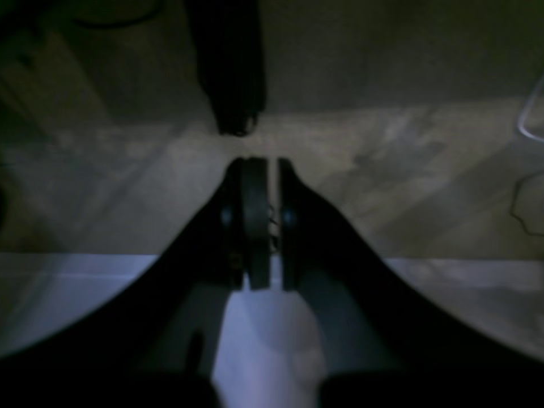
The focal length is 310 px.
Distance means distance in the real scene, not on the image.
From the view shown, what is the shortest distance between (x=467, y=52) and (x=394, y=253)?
2.339 ft

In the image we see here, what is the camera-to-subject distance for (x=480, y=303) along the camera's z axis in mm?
1061

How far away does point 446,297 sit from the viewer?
1082 millimetres

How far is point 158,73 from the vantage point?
0.636 meters

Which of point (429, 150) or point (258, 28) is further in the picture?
point (429, 150)

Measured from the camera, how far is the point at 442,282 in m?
1.103

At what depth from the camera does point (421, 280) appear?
1114mm

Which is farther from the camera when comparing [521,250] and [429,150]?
[521,250]

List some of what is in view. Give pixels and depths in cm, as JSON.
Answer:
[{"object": "dim carpeted floor", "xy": [416, 170], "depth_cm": 80.1}]

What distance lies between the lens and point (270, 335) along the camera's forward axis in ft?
3.595

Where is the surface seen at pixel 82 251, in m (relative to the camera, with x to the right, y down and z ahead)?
(-0.763, 0.191, 1.244)

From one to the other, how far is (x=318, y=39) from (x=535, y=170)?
63.7 centimetres

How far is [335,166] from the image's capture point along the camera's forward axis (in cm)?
80.8

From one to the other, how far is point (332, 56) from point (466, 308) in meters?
0.964

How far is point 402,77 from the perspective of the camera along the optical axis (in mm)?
611

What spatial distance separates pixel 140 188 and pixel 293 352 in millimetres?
739

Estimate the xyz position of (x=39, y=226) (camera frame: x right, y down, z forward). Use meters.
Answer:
(-0.844, 0.081, 1.120)
